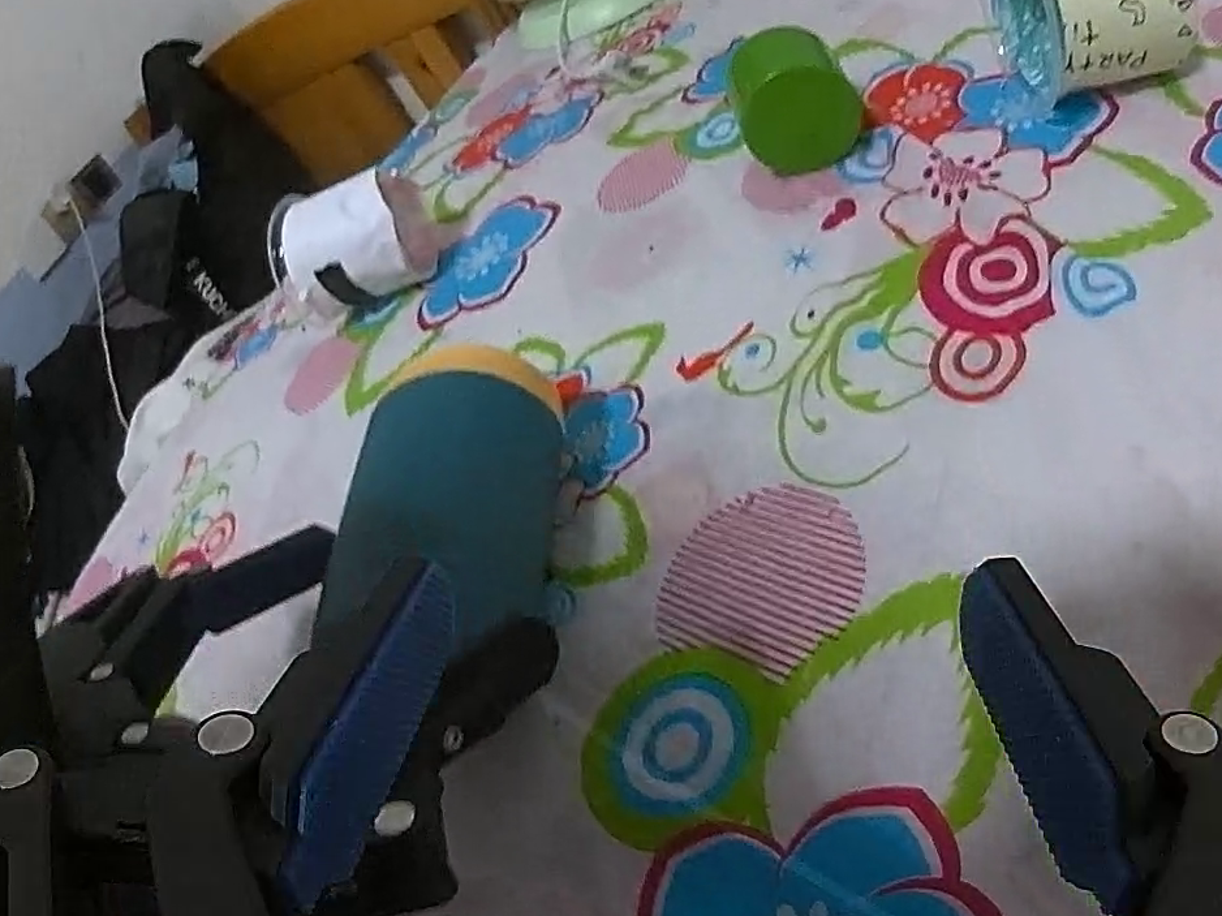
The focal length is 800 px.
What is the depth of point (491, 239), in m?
0.413
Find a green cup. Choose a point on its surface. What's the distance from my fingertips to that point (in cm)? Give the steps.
Where the fingertips would meet: at (713, 579), depth ~ 12.9 cm
Green cup: at (801, 116), depth ~ 31.1 cm
Forward = object depth - fingertip depth = 31.1 - 12.9 = 18.2 cm
Right of the fingertips ~ 3.7 cm
Down from the fingertips ~ -13.4 cm
Straight-line distance = sqrt(forward**2 + right**2 + down**2) = sqrt(18.2**2 + 3.7**2 + (-13.4)**2) = 22.9 cm
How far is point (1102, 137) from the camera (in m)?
0.273
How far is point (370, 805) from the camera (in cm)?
7.9
